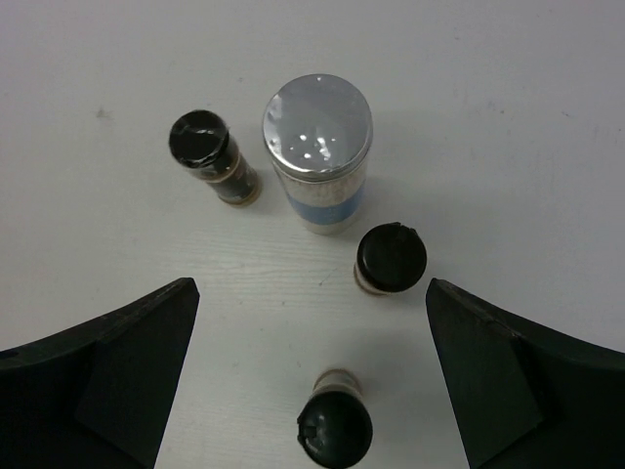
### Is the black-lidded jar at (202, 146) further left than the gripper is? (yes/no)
Yes

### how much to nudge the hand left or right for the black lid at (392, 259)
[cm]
That's 4.8 cm to the right.

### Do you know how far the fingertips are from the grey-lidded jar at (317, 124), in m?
That's about 0.088 m.

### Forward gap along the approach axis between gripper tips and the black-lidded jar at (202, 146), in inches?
About 4.7 in, forward only.

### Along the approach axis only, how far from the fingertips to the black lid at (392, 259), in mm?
That'd be 53 mm.

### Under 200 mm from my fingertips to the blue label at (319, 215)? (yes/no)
Yes

